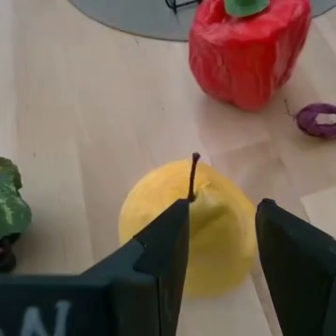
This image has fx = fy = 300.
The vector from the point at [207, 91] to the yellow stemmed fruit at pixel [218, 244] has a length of 12.9 centimetres.
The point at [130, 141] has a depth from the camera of 23.5 centimetres.
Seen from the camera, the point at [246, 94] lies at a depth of 19.8 centimetres.
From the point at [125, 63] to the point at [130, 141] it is 8.2 centimetres.
